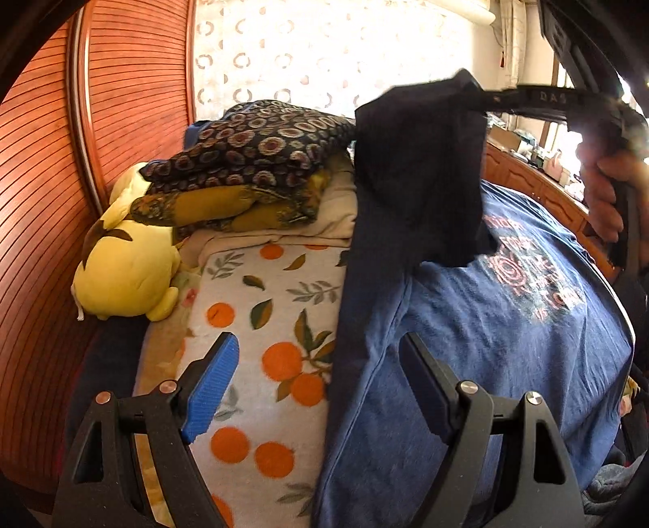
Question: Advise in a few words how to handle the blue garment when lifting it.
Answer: Grip the fabric edge, lift slowly

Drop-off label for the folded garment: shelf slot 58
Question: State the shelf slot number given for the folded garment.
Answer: The folded garment goes in shelf slot 58.

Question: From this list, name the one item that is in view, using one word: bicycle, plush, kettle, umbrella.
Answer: Plush

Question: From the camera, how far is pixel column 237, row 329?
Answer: Roughly 15.0 centimeters.

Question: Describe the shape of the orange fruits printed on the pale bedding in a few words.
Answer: Round, like circles

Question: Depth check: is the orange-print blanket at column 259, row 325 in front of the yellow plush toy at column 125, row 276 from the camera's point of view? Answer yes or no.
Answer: Yes.

